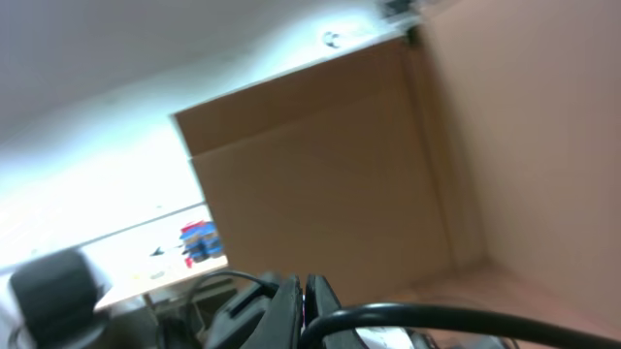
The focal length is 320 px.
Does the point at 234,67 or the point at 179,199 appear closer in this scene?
the point at 234,67

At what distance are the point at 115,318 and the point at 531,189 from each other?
258.5 cm

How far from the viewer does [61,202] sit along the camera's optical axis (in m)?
2.20

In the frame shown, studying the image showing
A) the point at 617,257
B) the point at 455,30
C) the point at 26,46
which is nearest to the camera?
the point at 617,257

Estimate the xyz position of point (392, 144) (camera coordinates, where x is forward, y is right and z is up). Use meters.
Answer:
(0.966, 0.261, 0.088)

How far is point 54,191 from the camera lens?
86.06 inches

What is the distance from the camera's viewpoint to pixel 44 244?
2239 millimetres

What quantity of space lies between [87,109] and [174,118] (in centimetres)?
165.3

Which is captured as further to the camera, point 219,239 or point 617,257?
point 219,239

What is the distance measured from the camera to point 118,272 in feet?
7.67

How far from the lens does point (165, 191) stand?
87.83 inches

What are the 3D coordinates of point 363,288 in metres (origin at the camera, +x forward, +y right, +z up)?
(1.006, 0.179, -0.368)

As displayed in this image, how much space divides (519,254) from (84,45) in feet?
8.51

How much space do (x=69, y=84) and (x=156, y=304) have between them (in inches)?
64.46

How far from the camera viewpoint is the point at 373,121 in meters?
0.95

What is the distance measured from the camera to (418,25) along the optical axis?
3.062 feet

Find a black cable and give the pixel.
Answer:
[437, 315]

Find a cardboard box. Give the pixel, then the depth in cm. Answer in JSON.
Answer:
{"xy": [340, 165], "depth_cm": 95.8}

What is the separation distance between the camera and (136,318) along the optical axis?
226.0 centimetres
